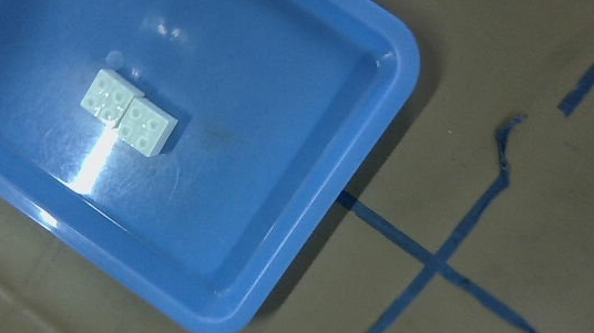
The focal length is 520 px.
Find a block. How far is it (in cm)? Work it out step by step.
Position in the image: (145, 127)
Opposite edges: (125, 113), (166, 141)
Span in the image = √((166 - 125)² + (141 - 113)²) = 50 px
True span ≈ 3.6 cm
Distance = focal length · true span / span in the image = 520 · 3.6 / 50 = 37.4 cm
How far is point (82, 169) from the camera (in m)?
0.414
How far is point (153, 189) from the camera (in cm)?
40.6
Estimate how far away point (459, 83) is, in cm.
35.3
